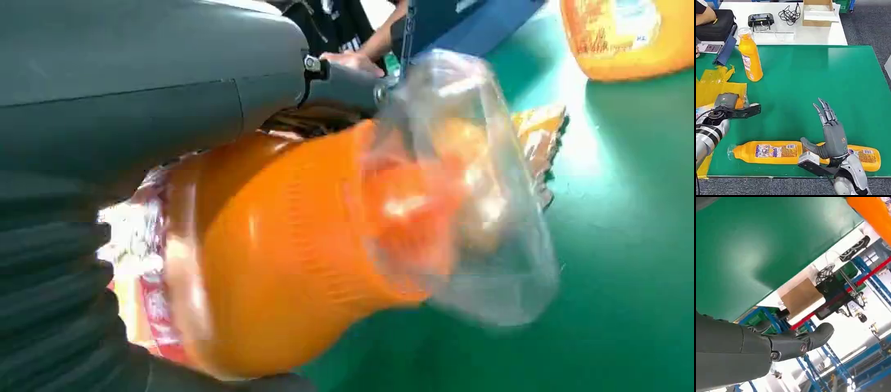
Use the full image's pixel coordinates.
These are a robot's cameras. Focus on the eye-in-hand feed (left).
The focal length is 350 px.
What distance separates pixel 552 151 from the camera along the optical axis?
165mm

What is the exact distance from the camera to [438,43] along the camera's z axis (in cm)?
42.5

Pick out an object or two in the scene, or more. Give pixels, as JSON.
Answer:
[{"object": "clear cap", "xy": [482, 205]}]
